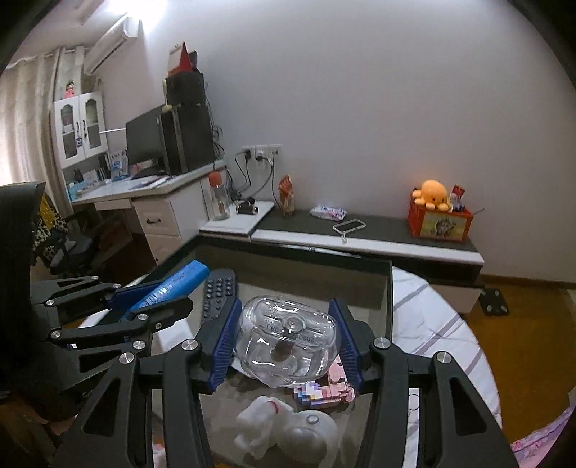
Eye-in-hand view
range to the spot at [304, 311]: 0.108 m
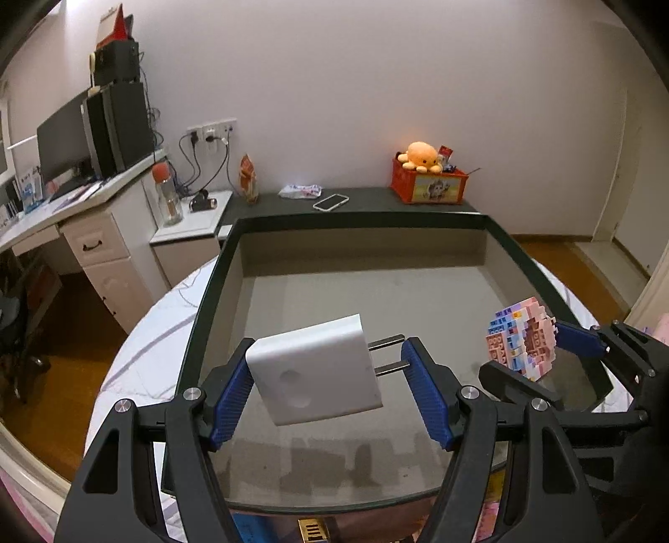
range to the spot at [301, 140]: 1.038 m
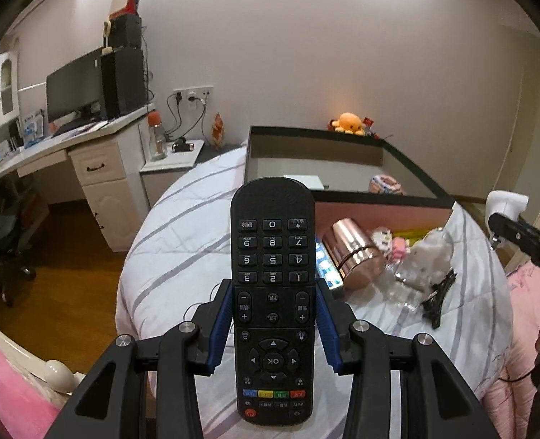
range to the spot at [222, 267]: 0.194 m
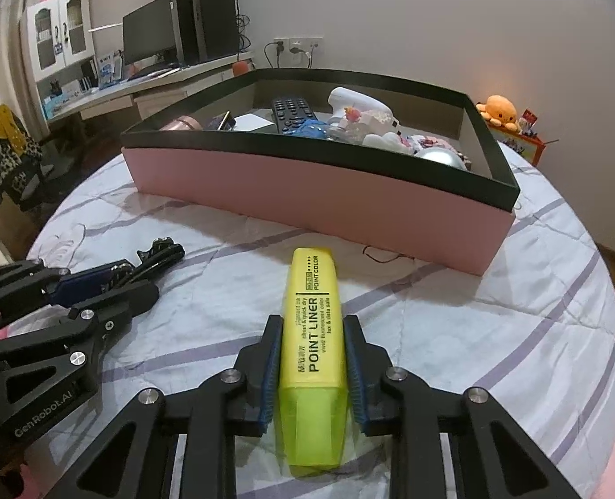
range to the spot at [202, 405]: 0.063 m
